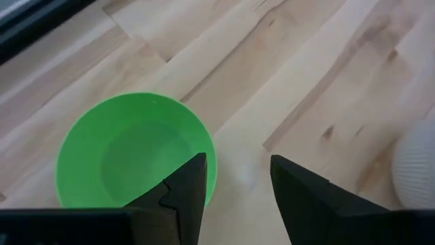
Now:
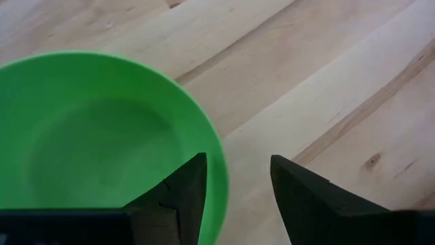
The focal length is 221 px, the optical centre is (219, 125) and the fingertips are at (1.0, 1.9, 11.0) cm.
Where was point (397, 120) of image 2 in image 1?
[340, 99]
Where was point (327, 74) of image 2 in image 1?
[278, 78]
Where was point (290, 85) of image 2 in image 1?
[254, 90]
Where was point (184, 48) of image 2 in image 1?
[180, 82]
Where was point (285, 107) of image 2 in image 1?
[252, 106]
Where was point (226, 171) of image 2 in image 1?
[215, 156]
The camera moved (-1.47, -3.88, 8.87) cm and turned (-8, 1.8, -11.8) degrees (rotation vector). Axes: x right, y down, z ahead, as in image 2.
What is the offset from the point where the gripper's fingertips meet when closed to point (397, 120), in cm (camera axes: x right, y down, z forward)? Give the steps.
Match in image 1: (340, 99)
Lens distortion: small
Without the rotation = (340, 99) rotated by (8, -1.8, 11.8) degrees = (339, 93)
Shift in x = 339 - 397 = -58 px
Pixels from centre = 339 - 219 = 120 px
Depth = (focal length × move right - pixels from centre × move ahead) / shift = (221 × (-1.47) - 120 × 8.87) / (-58) = (-324.87 - 1064.4) / (-58) = -1389.27 / (-58) = 24.0 cm
Right of the camera ≈ 19.7 cm
Down from the camera ≈ -0.6 cm
From the fingertips = (right, down, depth) - fingertips = (19.7, -0.6, 24.0) - (1.0, 1.9, 11.0) = (18.7, -2.5, 13.0) cm
Is that point where the fingertips would close? no
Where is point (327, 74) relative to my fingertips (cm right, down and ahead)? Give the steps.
Match in image 1: (278, 78)
Lens distortion: small
Without the rotation = (278, 78) rotated by (8, -1.8, 11.8) degrees = (284, 58)
Shift in x = 284 - 327 = -43 px
Pixels from centre = 284 - 219 = 65 px
Depth = (focal length × move right - pixels from centre × move ahead) / shift = (221 × (-1.47) - 65 × 8.87) / (-43) = (-324.87 - 576.55) / (-43) = -901.42 / (-43) = 21.0 cm
Right of the camera = (x - centre x) × depth / focal length = (327 - 219) × 21.0 / 221 = 10.3 cm
Down from the camera = (y - centre y) × depth / focal length = (74 - 125) × 21.0 / 221 = -4.8 cm
From the fingertips = (right, down, depth) - fingertips = (10.3, -4.8, 21.0) - (1.0, 1.9, 11.0) = (9.3, -6.7, 10.0) cm
Is that point where the fingertips would close? no
